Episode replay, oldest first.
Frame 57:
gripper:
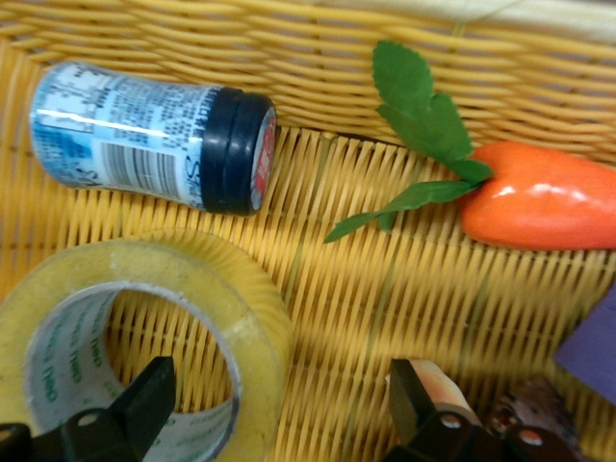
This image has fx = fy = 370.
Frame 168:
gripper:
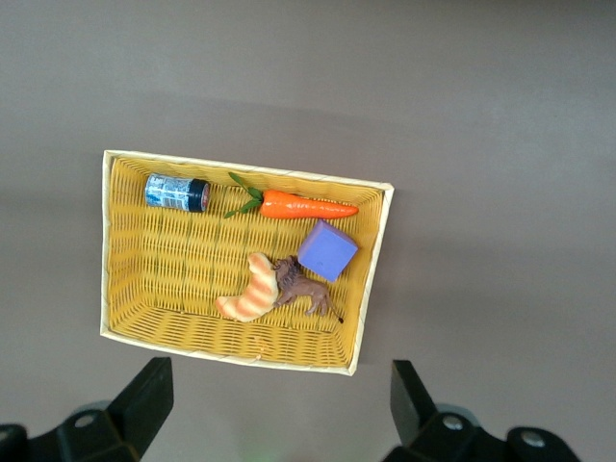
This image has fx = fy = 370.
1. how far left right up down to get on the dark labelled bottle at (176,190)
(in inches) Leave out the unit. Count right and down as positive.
(-6.8, -3.0)
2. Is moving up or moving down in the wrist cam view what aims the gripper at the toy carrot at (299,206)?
up
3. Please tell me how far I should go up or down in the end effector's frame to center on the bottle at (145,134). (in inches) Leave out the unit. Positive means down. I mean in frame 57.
-3.8
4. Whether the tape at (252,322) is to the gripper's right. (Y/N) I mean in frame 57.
N
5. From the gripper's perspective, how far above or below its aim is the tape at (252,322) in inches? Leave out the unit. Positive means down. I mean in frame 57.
-1.2
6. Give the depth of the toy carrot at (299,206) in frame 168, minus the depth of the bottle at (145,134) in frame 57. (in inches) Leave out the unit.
16.3
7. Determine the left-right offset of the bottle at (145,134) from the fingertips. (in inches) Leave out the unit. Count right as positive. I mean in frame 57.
-1.8
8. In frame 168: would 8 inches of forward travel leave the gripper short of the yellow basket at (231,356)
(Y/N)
Y
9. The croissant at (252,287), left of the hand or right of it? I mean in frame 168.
left
